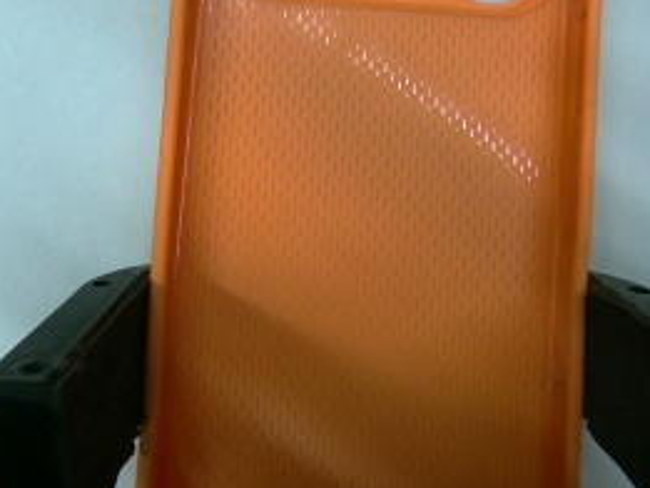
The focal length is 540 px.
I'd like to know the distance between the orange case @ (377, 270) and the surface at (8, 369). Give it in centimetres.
5.4 cm

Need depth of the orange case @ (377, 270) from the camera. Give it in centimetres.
8.9 cm

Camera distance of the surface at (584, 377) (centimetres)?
8.5 cm

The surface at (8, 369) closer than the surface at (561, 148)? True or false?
true

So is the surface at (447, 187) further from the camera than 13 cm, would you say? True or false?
false

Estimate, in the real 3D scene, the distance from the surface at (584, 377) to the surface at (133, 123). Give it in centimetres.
9.1 cm

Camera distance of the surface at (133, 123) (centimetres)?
10.3 cm

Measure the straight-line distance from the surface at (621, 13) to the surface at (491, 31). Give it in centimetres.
3.1 cm

